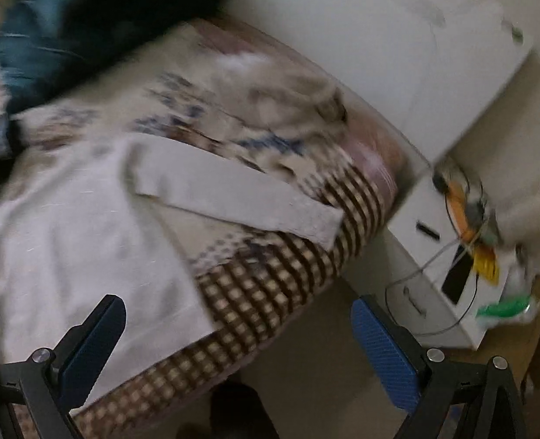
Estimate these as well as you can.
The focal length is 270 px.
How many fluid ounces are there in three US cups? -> There are 24 US fluid ounces in three US cups.
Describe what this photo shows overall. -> The photo looks down at a pale long-sleeved garment spread out on a dark patterned fabric with a checked border. To the right is a pale floor with a white surface above it and a clutter of small items and a cable. Dark gripper fingers with blue parts show at the bottom of the picture.
What depth does the camera see the spot at (45,198) at? Answer in inches. Roughly is fine. -> Approx. 15 in
So how far away from us is the point near (428,272) in this picture? Answer in inches. Roughly is fine. -> Approx. 25 in
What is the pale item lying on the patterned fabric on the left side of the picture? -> It is a pale long-sleeved garment, laid out with one sleeve stretched to the right.
Of the spot at (448,237) and the spot at (149,84), which lies nearer to the camera? -> The spot at (149,84)
In this picture, how far from the camera is the spot at (251,7)? Answer in inches. Roughly is fine. -> Approx. 27 in
